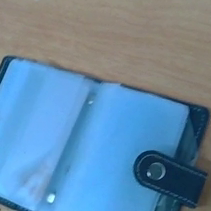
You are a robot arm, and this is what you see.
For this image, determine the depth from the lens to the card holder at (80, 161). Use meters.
0.252 m
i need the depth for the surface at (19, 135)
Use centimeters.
26.8 cm
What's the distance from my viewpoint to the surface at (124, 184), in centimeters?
24.0 cm
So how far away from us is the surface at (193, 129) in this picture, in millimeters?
244 mm
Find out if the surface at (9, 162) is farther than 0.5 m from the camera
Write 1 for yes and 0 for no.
0
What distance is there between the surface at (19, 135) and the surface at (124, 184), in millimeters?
81 mm
